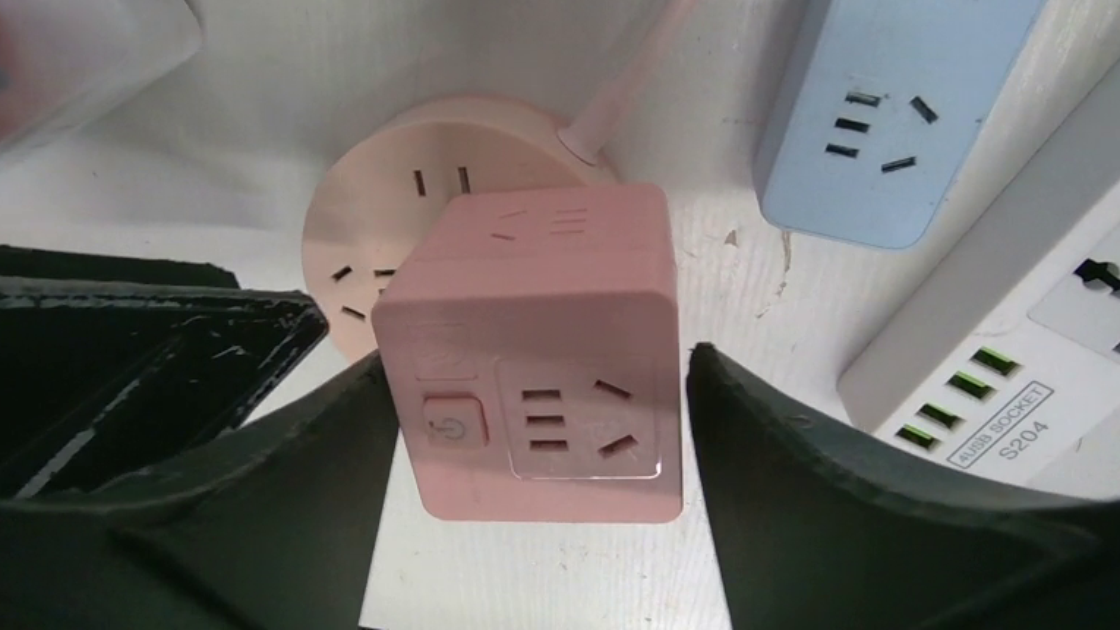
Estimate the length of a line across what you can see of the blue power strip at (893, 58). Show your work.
Physical size ~ 4.7 cm
Opposite edges: (807, 13), (990, 108)
Size in the image = sqrt((990 - 807)**2 + (108 - 13)**2) = 206 px
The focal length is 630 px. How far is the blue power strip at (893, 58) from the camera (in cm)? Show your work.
Distance = focal length * physical size / size in the image = 630 * 4.7 / 206 = 14.4 cm
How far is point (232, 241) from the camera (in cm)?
22.3
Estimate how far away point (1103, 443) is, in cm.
21.0
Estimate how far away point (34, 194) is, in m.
0.226
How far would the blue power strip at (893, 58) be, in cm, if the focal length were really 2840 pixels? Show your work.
Distance = focal length * physical size / size in the image = 2840 * 4.7 / 206 = 64.8 cm
